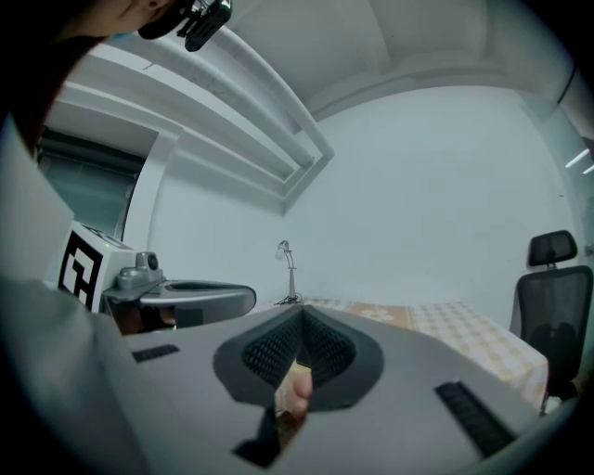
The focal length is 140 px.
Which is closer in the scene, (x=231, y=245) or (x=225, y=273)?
(x=225, y=273)

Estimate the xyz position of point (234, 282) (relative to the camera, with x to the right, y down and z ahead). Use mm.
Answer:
(-414, 283, 787)

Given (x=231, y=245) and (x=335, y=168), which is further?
(x=335, y=168)

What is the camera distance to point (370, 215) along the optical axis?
82.6 centimetres

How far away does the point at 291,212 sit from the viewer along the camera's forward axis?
1200 mm

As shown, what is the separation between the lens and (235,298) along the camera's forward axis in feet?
0.391

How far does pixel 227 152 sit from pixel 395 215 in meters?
1.198

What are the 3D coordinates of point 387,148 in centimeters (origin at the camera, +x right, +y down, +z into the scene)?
(60.5, -62.0, 79.5)

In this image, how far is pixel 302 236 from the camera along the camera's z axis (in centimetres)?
110.5

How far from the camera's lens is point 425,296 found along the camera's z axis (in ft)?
1.904

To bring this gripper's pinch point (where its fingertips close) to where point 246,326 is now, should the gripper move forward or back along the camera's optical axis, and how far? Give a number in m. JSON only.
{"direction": "back", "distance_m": 0.041}

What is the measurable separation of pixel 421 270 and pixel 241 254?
108.2 centimetres

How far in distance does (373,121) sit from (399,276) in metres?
1.173

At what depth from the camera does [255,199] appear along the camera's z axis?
1.022 meters

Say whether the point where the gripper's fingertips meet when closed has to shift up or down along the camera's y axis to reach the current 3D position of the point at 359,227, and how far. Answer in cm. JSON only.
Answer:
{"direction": "up", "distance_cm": 11.0}

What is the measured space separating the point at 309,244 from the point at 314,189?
44.9 cm

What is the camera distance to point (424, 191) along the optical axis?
0.648 meters

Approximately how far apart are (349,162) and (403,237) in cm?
65.5

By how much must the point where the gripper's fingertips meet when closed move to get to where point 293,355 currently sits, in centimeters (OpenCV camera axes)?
(0.1, 3.1, -2.6)

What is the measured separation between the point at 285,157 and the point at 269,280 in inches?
43.50

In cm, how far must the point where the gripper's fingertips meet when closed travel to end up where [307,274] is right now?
95.1

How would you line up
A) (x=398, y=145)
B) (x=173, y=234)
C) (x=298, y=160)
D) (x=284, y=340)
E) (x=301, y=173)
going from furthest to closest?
(x=301, y=173)
(x=298, y=160)
(x=398, y=145)
(x=173, y=234)
(x=284, y=340)

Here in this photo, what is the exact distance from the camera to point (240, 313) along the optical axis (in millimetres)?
123

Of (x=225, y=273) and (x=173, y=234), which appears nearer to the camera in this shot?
(x=173, y=234)

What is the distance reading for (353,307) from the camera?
73.5 cm

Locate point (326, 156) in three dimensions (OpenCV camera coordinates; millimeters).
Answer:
(204, -669, 1056)

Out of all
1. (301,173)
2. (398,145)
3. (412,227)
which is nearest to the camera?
(412,227)
